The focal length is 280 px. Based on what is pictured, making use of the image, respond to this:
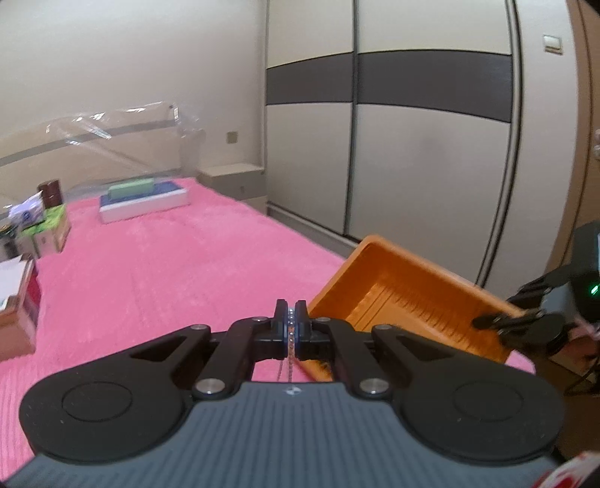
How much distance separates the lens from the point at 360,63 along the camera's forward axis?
129.4 cm

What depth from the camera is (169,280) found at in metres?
0.555

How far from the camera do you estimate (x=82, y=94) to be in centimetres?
119.2

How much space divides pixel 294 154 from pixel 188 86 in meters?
0.910

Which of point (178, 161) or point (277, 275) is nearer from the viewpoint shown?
point (277, 275)

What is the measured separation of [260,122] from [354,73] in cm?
97.6

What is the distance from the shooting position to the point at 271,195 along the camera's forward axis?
2228 mm

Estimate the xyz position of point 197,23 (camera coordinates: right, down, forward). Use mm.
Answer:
(-689, -1510, 1467)

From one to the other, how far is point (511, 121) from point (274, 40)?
1.738 metres

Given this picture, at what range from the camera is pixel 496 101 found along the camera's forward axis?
2.712ft

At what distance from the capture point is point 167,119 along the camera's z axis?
1601 millimetres

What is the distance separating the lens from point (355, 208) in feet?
5.320

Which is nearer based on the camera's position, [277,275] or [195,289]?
[195,289]

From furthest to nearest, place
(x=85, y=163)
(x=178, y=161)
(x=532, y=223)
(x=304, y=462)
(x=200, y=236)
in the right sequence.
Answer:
1. (x=178, y=161)
2. (x=85, y=163)
3. (x=532, y=223)
4. (x=200, y=236)
5. (x=304, y=462)

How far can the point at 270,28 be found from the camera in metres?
1.738

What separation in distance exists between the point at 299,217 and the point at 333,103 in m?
0.853

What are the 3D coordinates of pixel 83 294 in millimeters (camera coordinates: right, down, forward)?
(-459, 128, 472)

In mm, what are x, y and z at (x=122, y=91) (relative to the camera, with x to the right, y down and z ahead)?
(-1100, -928, 1360)

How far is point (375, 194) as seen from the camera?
1488 mm

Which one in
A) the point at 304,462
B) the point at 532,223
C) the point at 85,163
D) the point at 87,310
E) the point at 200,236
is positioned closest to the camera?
the point at 304,462

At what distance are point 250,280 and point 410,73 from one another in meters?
1.216

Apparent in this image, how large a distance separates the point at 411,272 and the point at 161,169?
1723 mm
